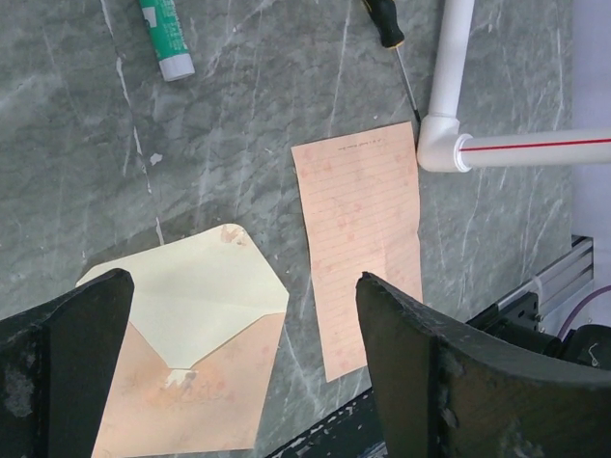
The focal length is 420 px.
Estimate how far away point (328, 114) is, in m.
0.337
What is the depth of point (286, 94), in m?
0.314
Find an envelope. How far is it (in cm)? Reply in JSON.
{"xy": [210, 296], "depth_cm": 29.7}
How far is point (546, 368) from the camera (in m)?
0.067
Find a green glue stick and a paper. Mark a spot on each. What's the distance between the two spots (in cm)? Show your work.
Green glue stick: at (165, 29), depth ≈ 24.3 cm
Paper: at (355, 169), depth ≈ 35.0 cm
Offset in the image plane ≈ 15.1 cm
Depth offset = 35.0 - 24.3 = 10.7 cm
Total distance = √(offset in the image plane² + depth offset²) = √(15.1² + 10.7²) = 18.5 cm
